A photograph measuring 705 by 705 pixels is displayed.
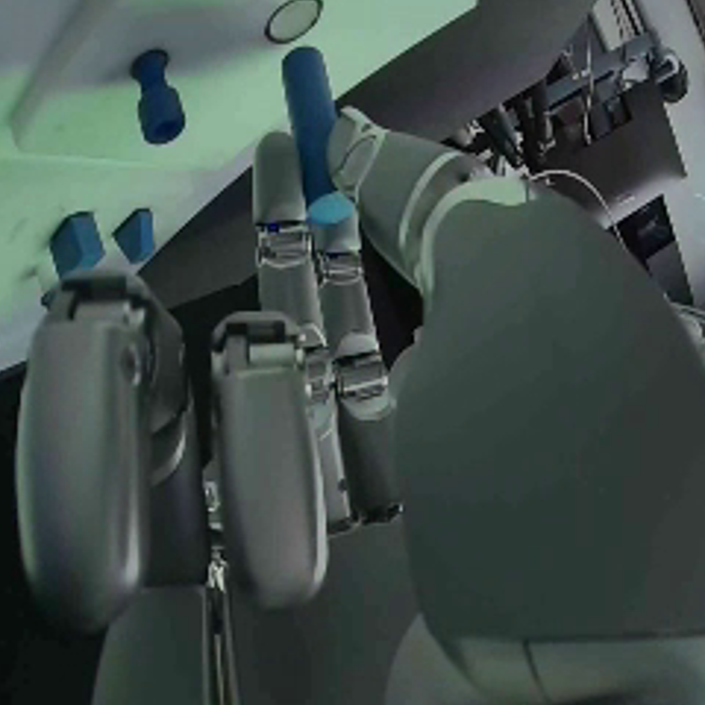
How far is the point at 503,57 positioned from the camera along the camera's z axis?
32.3cm

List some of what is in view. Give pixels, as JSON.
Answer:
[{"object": "blue peg", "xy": [306, 130]}]

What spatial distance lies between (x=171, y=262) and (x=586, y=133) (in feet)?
4.556

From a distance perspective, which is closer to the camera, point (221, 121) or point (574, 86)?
point (221, 121)

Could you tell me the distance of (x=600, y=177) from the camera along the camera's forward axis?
1.152 meters

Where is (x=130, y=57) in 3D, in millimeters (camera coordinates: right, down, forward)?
(-66, -63, 91)

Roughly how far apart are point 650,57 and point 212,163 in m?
1.563

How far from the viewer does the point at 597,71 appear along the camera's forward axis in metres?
1.037

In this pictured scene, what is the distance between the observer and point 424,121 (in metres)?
0.399

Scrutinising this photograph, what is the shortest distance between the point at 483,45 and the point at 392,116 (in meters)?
0.095

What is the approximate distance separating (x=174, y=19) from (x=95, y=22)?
0.023 meters

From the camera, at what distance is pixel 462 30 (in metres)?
0.226

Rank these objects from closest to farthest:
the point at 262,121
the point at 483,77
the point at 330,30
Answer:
the point at 330,30 → the point at 262,121 → the point at 483,77

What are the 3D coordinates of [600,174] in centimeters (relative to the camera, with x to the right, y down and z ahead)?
(87.2, -49.6, 115.0)

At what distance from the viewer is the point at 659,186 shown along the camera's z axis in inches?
42.34

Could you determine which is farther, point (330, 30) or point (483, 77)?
point (483, 77)

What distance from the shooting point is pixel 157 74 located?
0.317 feet

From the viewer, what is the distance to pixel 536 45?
0.334 meters
